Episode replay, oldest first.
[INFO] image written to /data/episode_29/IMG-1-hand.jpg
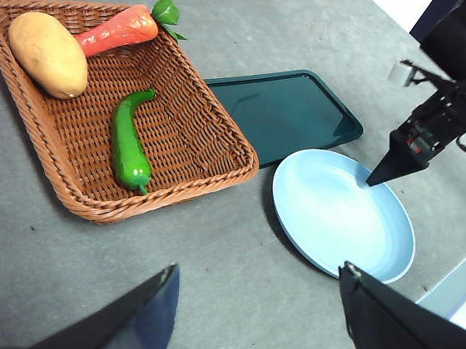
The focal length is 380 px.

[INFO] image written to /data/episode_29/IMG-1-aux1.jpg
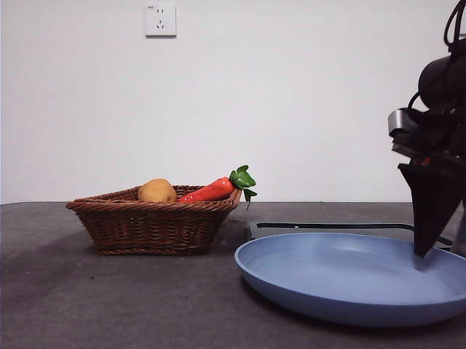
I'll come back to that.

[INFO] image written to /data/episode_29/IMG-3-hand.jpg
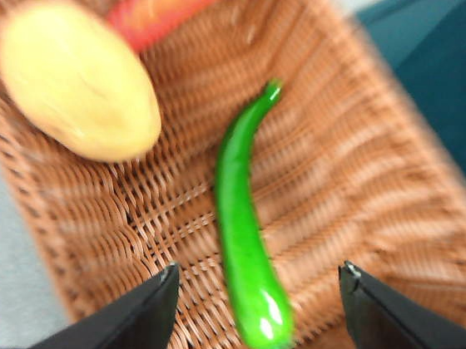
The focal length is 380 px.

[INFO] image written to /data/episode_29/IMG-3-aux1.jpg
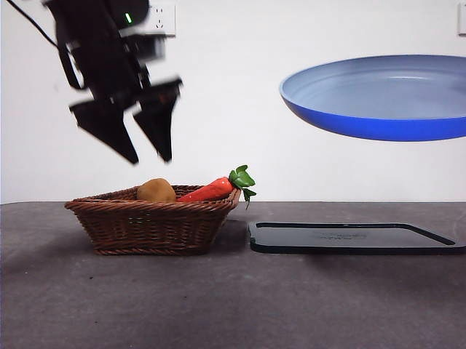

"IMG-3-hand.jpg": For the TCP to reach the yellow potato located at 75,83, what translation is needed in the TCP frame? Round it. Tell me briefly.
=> Move 4 inches left, 2 inches up and 3 inches forward.
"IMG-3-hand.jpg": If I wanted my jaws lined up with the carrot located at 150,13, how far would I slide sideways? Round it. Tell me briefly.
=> Looks like 3 inches left.
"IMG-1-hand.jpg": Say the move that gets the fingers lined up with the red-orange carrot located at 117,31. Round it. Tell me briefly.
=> Roughly 7 inches left and 4 inches up.
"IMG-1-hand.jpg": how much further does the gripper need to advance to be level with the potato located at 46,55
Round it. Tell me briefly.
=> 11 inches more.
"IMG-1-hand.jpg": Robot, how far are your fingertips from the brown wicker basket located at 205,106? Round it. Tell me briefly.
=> Approximately 13 inches.
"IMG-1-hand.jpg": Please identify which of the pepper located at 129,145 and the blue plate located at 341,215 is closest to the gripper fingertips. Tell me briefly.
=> The closer one is the pepper.
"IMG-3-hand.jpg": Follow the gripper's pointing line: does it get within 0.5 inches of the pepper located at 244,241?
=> No.
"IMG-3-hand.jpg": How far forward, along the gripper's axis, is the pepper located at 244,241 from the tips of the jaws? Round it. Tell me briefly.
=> 3 inches forward.
